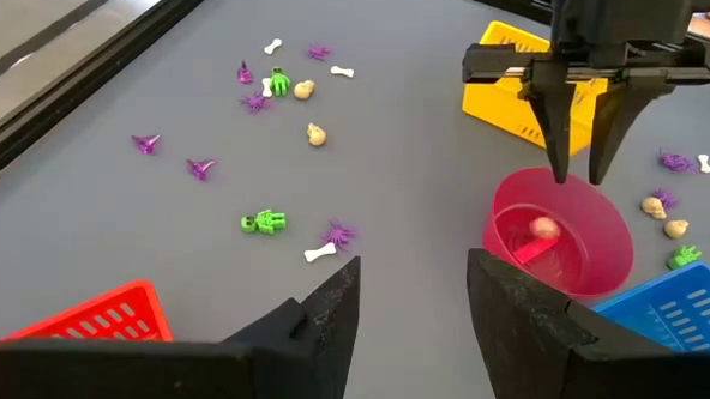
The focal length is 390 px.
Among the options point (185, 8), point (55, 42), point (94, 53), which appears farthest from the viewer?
point (55, 42)

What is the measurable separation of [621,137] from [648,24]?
0.09 m

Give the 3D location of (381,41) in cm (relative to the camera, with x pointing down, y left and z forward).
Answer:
(-19.7, -3.4, 48.2)

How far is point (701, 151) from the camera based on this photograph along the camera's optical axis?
1.441 feet

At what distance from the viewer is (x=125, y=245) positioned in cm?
30.3

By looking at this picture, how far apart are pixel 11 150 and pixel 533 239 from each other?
17.88 inches

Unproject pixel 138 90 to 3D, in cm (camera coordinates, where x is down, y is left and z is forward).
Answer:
(-10.8, 21.5, 39.2)

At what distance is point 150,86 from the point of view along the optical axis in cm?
39.6

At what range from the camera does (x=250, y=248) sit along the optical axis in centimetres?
31.3

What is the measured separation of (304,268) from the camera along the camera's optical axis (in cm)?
30.9

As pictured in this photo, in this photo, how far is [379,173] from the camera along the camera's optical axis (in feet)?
1.21

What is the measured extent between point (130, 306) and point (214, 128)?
19.1 centimetres

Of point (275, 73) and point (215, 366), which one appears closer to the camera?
point (215, 366)

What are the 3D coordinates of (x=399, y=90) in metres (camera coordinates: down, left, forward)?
(-0.123, -0.051, 0.436)

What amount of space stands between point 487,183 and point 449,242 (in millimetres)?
82

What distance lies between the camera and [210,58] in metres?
0.43

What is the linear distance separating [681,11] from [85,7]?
7.163 feet

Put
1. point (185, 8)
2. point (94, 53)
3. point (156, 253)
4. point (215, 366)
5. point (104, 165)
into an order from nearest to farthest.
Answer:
point (215, 366)
point (156, 253)
point (104, 165)
point (94, 53)
point (185, 8)

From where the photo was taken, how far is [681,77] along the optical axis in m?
0.26

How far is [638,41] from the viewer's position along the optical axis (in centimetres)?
21.8

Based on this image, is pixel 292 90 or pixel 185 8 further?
pixel 185 8

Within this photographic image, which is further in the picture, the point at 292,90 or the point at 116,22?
the point at 116,22

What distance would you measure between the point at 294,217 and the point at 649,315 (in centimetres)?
31.1
